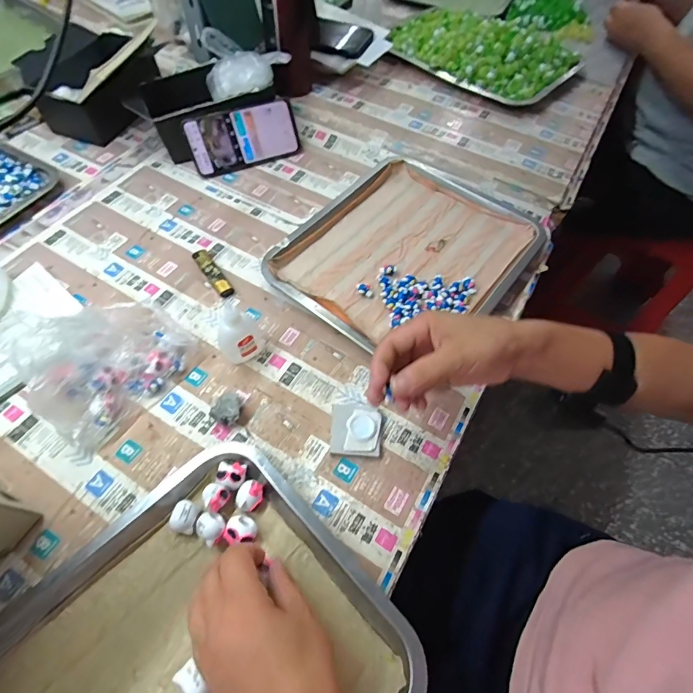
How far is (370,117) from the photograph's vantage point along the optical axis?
0.640 m

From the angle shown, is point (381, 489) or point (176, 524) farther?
point (381, 489)

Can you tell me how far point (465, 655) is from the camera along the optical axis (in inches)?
15.34

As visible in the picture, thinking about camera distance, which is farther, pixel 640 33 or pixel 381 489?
pixel 640 33

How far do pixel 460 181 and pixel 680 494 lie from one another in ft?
3.396

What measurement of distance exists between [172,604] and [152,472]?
114 millimetres

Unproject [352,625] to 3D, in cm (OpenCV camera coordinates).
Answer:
(0.5, 22.4, 32.0)

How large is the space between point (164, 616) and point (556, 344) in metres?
0.391

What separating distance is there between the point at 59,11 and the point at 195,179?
0.547 meters

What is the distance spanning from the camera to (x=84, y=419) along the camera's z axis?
0.379 metres

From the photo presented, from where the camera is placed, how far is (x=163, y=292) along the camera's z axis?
49.0cm

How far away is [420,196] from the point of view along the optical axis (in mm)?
584

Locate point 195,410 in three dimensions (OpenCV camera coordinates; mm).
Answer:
(-156, 66, 414)

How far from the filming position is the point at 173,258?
0.519 m

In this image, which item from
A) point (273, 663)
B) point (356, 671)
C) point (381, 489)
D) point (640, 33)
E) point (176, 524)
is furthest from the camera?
point (640, 33)

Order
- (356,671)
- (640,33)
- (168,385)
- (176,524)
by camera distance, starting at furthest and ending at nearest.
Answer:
(640,33) → (168,385) → (176,524) → (356,671)

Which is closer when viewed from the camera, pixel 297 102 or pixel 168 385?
pixel 168 385

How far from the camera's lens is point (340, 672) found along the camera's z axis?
30.4 centimetres

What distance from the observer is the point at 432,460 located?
39.6 centimetres

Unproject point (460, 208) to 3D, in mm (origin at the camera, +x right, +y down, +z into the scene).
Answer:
(161, -195, 566)

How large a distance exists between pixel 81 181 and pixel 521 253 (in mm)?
629

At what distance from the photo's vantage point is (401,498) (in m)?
0.377

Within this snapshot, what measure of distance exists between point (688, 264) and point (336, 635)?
3.833 feet
